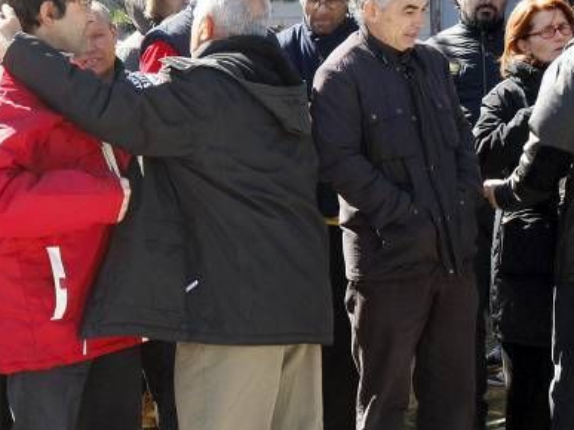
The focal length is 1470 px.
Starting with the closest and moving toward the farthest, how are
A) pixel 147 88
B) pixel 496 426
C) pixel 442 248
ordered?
pixel 147 88 → pixel 442 248 → pixel 496 426

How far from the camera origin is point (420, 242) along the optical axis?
200 inches

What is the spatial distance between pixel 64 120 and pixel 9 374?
2.51 feet

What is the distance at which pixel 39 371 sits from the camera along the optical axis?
165 inches

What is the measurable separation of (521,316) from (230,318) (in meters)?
1.98

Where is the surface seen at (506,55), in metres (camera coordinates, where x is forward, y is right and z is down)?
(6.00, 0.88, -0.64)

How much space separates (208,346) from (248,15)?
971mm

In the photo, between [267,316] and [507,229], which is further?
[507,229]

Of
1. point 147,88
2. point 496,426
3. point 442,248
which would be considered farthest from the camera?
point 496,426

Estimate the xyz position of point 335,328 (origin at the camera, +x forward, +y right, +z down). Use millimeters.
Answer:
(5699, 189, 439)

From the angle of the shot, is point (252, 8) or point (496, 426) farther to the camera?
point (496, 426)

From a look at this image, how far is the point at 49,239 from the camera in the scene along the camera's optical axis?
13.7 ft

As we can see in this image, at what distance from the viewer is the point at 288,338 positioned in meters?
4.23

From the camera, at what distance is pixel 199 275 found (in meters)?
4.20

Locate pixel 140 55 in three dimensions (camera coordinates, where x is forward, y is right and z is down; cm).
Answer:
(541, -54, -59)

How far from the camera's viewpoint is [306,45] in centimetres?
571

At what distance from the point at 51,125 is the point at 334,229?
1.82m

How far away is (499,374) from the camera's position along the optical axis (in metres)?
8.07

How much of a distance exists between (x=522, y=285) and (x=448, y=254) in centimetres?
75

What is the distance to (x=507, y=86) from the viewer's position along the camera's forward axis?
19.5 feet

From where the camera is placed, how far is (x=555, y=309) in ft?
18.1

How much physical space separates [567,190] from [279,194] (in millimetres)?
1592

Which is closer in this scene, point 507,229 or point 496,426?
point 507,229
